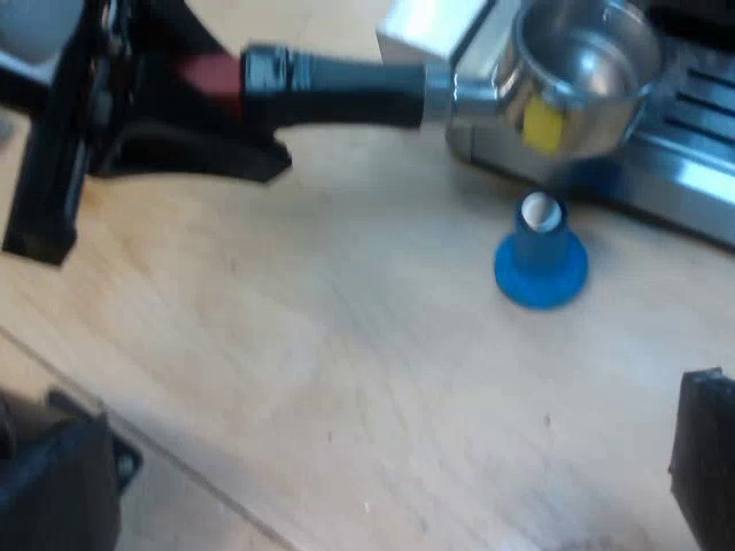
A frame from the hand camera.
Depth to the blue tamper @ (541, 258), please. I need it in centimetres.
It's about 35.2 cm away.
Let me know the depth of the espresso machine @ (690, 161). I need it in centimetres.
Close to 34.3 cm.
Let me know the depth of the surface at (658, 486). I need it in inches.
The depth is 13.5 in.
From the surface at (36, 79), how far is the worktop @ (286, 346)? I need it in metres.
That's roughly 0.210 m.
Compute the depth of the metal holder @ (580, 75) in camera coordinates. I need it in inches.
I'd say 11.8 in.
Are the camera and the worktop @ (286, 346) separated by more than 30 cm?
yes
